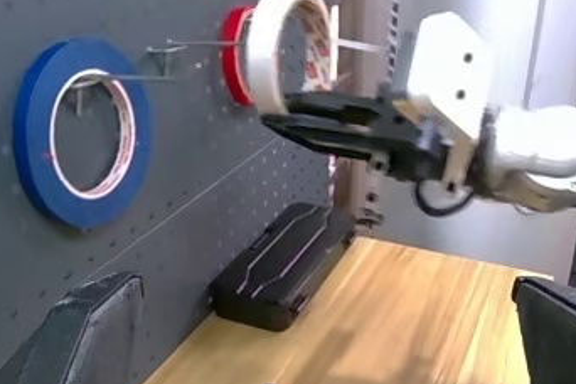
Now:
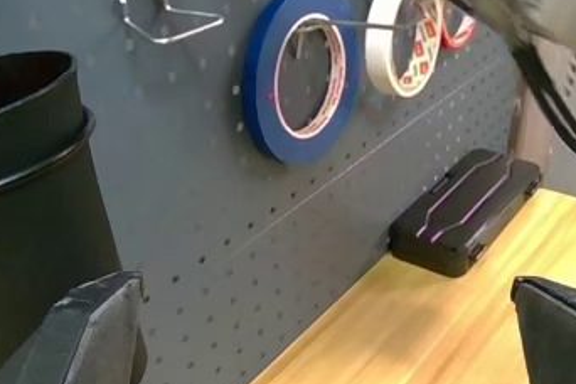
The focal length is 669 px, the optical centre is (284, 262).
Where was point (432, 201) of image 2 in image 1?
[252, 256]
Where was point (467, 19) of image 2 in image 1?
[268, 75]
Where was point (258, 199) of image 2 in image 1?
[48, 266]
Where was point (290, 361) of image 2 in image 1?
out of view
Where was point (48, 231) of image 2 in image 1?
out of view
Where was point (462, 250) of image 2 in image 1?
[283, 303]
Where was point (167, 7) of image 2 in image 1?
out of view
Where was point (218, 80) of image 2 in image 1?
out of view
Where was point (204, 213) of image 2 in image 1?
out of view
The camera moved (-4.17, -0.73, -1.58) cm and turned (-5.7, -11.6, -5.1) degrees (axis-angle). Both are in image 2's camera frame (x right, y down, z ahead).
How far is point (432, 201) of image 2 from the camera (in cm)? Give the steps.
Match in image 1: (252, 256)
Lens distortion: small
Corrected for the turn = (252, 256) rotated by (5.7, 11.6, 5.1) degrees = (392, 192)
Parallax in x = 392 - 432 = -40 px
Pixels from centre = 392 - 284 = 108 px
Depth = (focal length · move right - pixels from centre · move ahead) / parallax = (669 · (-4.17) - 108 · (-1.58)) / (-40) = (-2789.73 - (-170.64)) / (-40) = -2619.09 / (-40) = 65.5 cm
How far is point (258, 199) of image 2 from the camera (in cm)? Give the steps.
Match in image 1: (48, 266)
Lens distortion: small
Corrected for the turn = (48, 266) rotated by (5.7, 11.6, 5.1) degrees = (194, 186)
Parallax in x = 194 - 258 = -64 px
Pixels from centre = 194 - 284 = -90 px
Depth = (focal length · move right - pixels from centre · move ahead) / parallax = (669 · (-4.17) - (-90) · (-1.58)) / (-64) = (-2789.73 - 142.2) / (-64) = -2931.93 / (-64) = 45.8 cm
